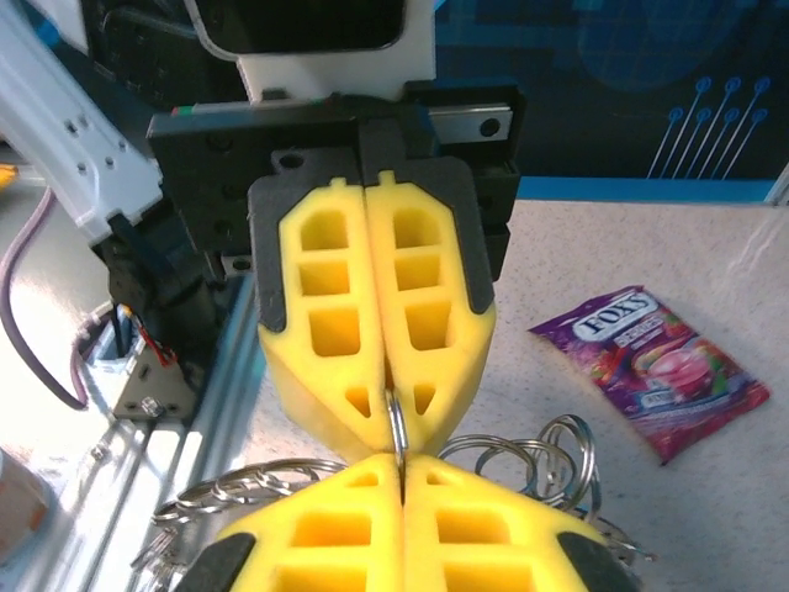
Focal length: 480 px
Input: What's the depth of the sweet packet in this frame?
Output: 41.3 centimetres
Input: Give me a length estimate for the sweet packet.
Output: 16.2 centimetres
